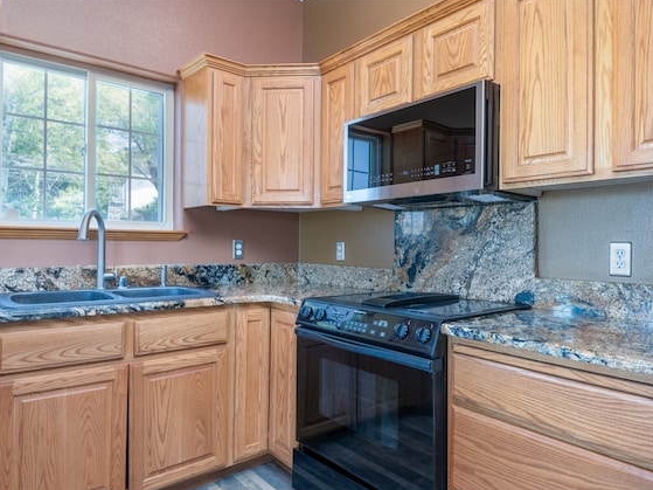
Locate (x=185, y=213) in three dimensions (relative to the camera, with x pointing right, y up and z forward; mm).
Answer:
(-853, 190, 2671)

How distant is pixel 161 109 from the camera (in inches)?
107

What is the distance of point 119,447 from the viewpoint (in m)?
1.81

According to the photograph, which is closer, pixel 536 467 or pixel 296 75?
pixel 536 467

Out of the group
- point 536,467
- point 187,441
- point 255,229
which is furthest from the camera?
point 255,229

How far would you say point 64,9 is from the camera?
2.27 m

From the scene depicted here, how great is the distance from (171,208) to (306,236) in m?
0.92

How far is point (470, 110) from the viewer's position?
169cm

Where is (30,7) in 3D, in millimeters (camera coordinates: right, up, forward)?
(-1450, 1163, 2175)

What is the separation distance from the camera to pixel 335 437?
1830 millimetres

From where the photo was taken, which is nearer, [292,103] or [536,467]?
[536,467]

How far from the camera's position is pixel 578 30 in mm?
1470

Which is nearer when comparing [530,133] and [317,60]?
[530,133]

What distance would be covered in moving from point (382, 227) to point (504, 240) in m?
0.76

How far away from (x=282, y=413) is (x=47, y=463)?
98cm

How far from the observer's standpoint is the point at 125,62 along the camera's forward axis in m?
2.47

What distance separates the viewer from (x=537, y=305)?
1809 mm

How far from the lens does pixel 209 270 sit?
2739 millimetres

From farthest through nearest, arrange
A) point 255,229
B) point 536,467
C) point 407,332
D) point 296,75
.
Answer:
point 255,229 → point 296,75 → point 407,332 → point 536,467

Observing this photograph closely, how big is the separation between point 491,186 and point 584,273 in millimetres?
499

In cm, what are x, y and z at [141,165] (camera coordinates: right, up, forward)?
(-110, 48, 265)

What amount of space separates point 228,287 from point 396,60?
5.10 feet

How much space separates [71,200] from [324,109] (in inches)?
57.3
